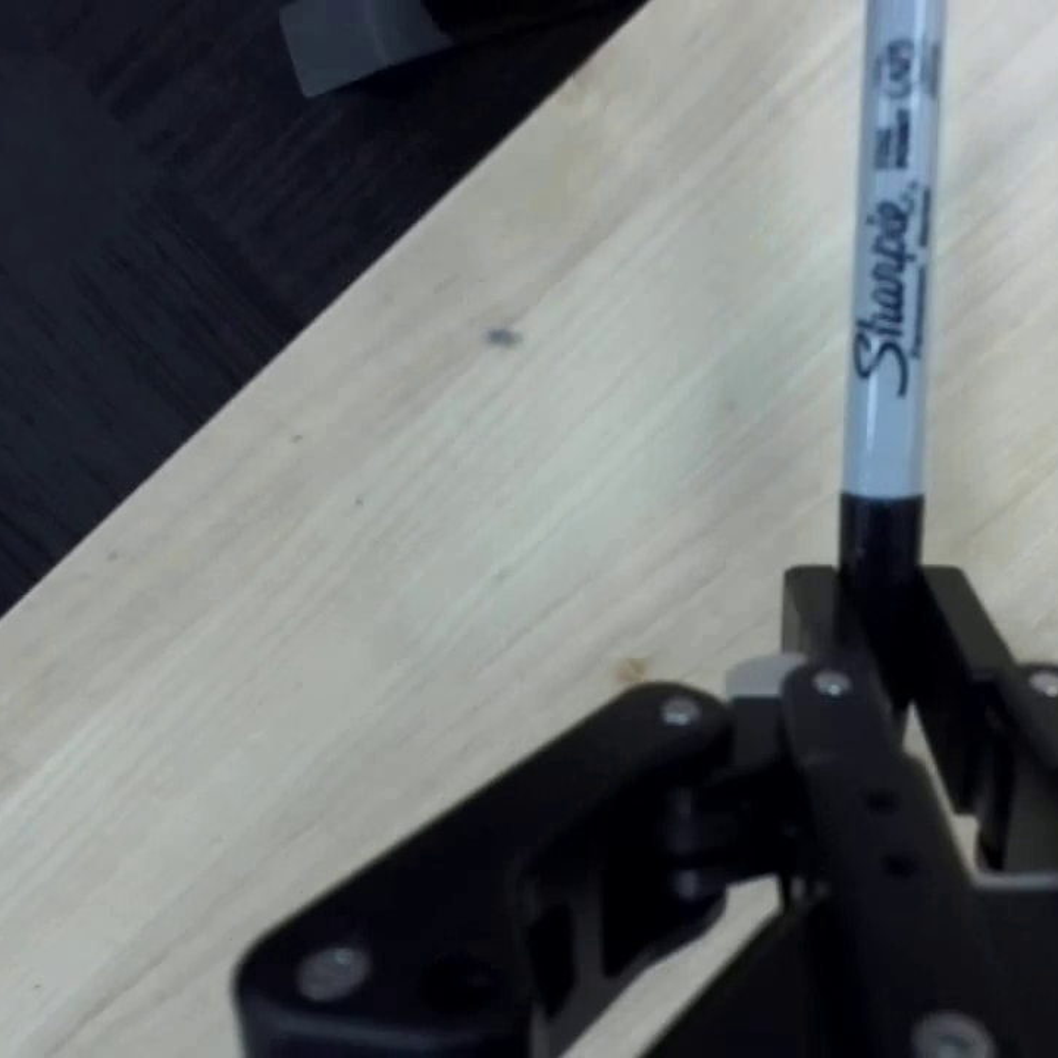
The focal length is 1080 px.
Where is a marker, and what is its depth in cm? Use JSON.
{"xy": [885, 443], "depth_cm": 15.9}
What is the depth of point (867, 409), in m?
0.159
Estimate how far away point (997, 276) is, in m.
0.193
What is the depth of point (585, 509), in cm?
19.9
